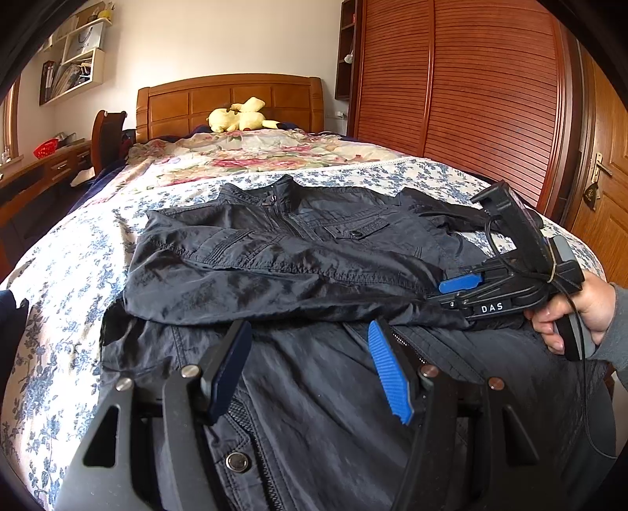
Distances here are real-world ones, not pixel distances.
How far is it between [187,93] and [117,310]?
1.81 meters

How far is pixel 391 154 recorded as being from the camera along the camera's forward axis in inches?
34.38

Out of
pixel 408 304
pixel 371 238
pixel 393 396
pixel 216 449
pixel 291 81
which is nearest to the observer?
pixel 393 396

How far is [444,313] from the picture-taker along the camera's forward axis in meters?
0.20

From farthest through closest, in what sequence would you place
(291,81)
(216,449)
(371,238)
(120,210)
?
(291,81), (120,210), (371,238), (216,449)

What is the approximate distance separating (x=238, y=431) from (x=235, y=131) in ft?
5.22

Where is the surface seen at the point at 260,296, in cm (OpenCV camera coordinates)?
(-5.1, 3.5, 23.5)

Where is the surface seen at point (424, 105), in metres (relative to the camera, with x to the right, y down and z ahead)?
(0.580, -0.807, 0.958)

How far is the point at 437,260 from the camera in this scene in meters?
0.32

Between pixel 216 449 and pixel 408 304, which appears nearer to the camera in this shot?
pixel 216 449

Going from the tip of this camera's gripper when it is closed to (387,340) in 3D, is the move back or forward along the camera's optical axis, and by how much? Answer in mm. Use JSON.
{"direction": "back", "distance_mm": 36}

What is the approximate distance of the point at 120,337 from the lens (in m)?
0.17

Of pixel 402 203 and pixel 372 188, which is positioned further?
pixel 372 188

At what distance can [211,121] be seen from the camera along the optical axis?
4.293ft

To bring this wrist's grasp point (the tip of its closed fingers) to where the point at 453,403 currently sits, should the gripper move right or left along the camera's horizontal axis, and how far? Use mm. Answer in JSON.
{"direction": "right", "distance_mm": 44}

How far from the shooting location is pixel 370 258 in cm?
31.4

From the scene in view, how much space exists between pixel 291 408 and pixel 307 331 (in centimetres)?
7.4

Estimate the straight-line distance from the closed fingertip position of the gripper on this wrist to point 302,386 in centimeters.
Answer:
6.0

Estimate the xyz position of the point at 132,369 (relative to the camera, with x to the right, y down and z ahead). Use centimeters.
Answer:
(-15.7, 9.4, 15.0)

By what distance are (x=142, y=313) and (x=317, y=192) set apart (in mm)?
421

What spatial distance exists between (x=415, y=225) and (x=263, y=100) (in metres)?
1.70

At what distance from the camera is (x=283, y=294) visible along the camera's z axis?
0.24 metres

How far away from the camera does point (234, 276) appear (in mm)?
254

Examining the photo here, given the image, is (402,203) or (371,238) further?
(402,203)

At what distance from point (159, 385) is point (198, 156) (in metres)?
1.15

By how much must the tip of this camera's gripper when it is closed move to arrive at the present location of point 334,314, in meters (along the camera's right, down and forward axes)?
(0.020, 0.012, 0.079)

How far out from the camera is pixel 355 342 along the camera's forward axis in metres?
0.19
